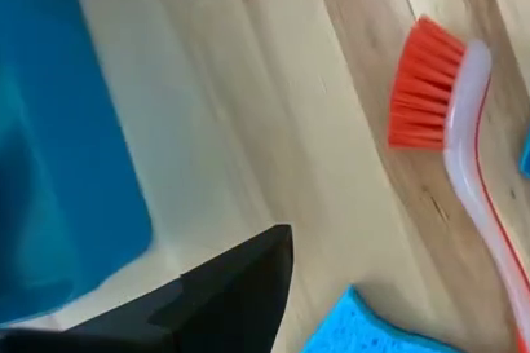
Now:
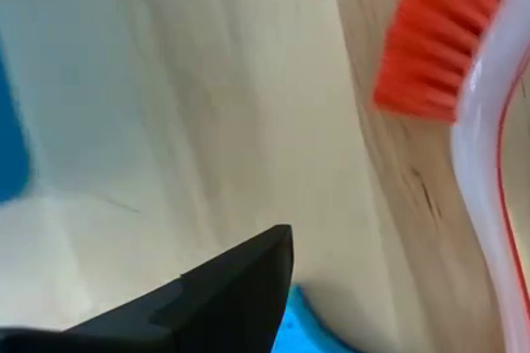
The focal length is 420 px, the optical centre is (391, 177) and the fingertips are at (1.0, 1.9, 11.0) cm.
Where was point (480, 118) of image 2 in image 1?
[461, 143]
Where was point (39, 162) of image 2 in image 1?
[156, 222]
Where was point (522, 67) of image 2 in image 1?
[481, 106]
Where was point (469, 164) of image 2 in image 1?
[460, 175]
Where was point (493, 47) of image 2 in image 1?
[460, 96]
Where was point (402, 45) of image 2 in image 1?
[401, 105]
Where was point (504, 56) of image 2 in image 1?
[468, 100]
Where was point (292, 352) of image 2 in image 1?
[358, 333]
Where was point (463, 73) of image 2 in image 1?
[444, 116]
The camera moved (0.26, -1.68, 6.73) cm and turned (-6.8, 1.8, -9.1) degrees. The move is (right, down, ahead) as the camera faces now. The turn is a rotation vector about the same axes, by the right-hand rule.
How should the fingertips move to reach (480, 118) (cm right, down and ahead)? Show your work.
In image 1: (461, 143)
Lens distortion: small
Without the rotation = (461, 143) rotated by (6.8, -1.8, 9.1) degrees = (457, 103)
Parallax in x = 457 - 480 = -23 px
Pixels from centre = 457 - 391 = 66 px
Depth = (focal length × move right - pixels from centre × move ahead) / parallax = (420 × 0.26 - 66 × 6.73) / (-23) = (109.2 - 444.18) / (-23) = -334.98 / (-23) = 14.6 cm
Right of the camera = (x - centre x) × depth / focal length = (480 - 391) × 14.6 / 420 = 3.1 cm
Down from the camera = (y - centre y) × depth / focal length = (118 - 177) × 14.6 / 420 = -2.1 cm
From the fingertips = (right, down, depth) - fingertips = (3.1, -2.1, 14.6) - (1.0, 1.9, 11.0) = (2.1, -4.0, 3.6) cm
Between the fingers? no
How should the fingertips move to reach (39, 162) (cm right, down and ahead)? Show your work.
In image 1: (156, 222)
Lens distortion: small
Without the rotation = (156, 222) rotated by (6.8, -1.8, 9.1) degrees = (138, 133)
Parallax in x = 138 - 39 = 99 px
Pixels from centre = 138 - 391 = -253 px
Depth = (focal length × move right - pixels from centre × move ahead) / parallax = (420 × 0.26 - (-253) × 6.73) / 99 = (109.2 - (-1702.69)) / 99 = 1811.89 / 99 = 18.3 cm
Right of the camera ≈ -15.6 cm
Down from the camera ≈ -0.7 cm
From the fingertips = (right, down, depth) - fingertips = (-15.6, -0.7, 18.3) - (1.0, 1.9, 11.0) = (-16.6, -2.6, 7.3) cm
Between the fingers? no
